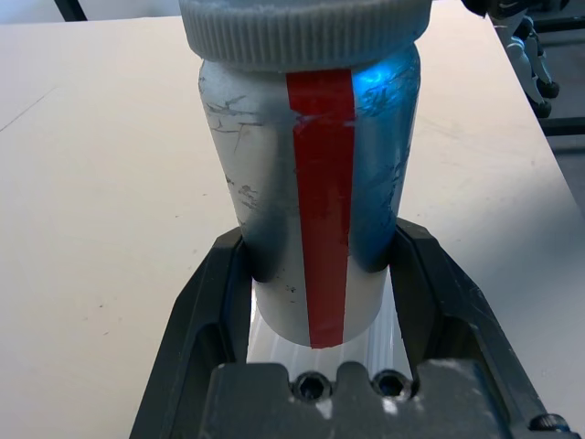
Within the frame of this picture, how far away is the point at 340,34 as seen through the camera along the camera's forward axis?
6.8cm

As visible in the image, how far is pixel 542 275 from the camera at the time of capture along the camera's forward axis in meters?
0.219

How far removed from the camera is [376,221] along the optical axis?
10.6cm

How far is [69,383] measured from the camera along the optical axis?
7.50 inches

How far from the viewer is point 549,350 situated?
0.189m

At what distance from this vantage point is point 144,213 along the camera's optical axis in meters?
0.276

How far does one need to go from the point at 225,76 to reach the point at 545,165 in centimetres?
29.8

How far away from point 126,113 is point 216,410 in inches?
14.97

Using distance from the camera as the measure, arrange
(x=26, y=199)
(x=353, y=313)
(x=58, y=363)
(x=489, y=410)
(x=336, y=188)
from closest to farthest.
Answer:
(x=489, y=410) < (x=336, y=188) < (x=353, y=313) < (x=58, y=363) < (x=26, y=199)

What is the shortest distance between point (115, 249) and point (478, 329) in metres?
0.240

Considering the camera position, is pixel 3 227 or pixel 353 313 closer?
pixel 353 313

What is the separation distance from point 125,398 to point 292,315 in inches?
4.58

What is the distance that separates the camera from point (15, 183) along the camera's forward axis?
30.6 cm

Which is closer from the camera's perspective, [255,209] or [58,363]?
[255,209]

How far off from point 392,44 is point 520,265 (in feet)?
0.671

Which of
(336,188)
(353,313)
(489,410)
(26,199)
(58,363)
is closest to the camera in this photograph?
(489,410)

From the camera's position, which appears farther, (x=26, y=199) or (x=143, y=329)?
(x=26, y=199)

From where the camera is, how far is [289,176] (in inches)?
3.48

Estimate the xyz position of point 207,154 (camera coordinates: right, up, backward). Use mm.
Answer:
(-76, 60, -324)

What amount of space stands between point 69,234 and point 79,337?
89 mm

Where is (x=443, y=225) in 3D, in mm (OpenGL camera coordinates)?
(105, -3, -250)

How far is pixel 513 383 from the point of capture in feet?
0.236

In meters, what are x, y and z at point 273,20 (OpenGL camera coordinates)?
(-0.003, 0.036, -0.065)
